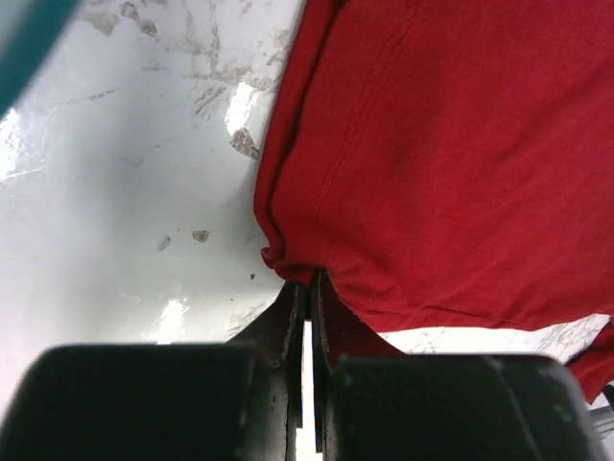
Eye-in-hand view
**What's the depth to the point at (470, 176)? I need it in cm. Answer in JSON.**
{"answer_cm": 15.7}

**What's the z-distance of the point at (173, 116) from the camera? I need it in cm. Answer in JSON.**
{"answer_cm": 10.2}

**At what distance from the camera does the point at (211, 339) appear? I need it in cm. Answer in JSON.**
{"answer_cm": 15.0}

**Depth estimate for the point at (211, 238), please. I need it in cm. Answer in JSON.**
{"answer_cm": 12.6}

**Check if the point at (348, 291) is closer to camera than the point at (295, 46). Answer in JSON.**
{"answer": false}

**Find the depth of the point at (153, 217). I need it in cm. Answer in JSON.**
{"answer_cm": 11.4}

